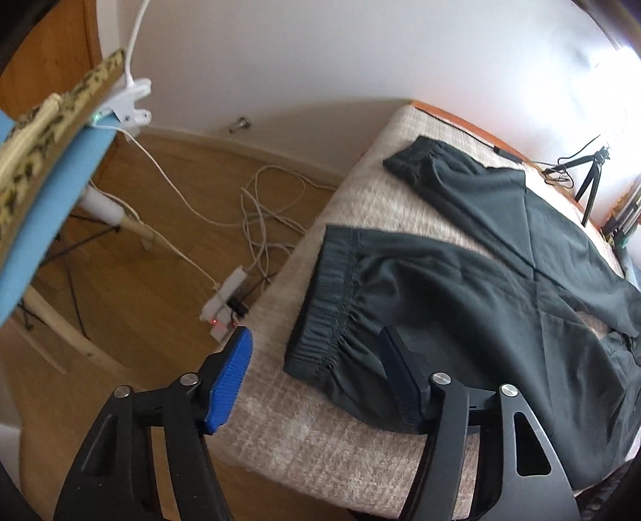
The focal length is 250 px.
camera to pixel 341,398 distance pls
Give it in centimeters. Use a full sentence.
In camera coordinates, pixel 341,398 has a depth of 12.3 centimeters.

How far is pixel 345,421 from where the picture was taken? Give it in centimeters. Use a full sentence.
Relative to the camera, pixel 345,421 sits at a depth of 11.9 centimeters.

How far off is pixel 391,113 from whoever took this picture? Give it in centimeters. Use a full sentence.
Seen from the camera, pixel 391,113 lies at a depth of 48.9 centimeters.

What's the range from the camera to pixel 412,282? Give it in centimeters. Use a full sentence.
The range from the camera to pixel 412,282 is 15.4 centimeters.

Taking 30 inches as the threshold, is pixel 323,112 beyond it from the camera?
No

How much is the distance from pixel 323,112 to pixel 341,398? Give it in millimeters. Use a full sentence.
distance from pixel 323,112 to pixel 341,398 is roughly 650 millimeters

